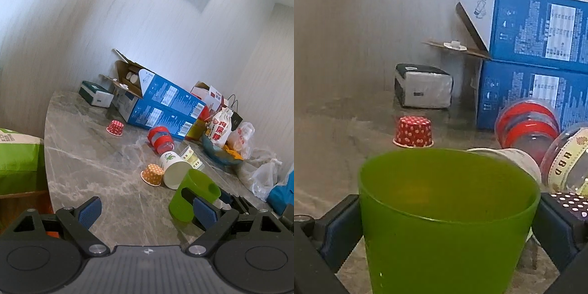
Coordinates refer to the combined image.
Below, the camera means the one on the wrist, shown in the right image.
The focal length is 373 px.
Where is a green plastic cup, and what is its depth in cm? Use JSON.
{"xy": [445, 224], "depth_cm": 10.6}
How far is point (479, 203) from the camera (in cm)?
15.6
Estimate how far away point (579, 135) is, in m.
0.29
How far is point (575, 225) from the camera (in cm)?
10.3
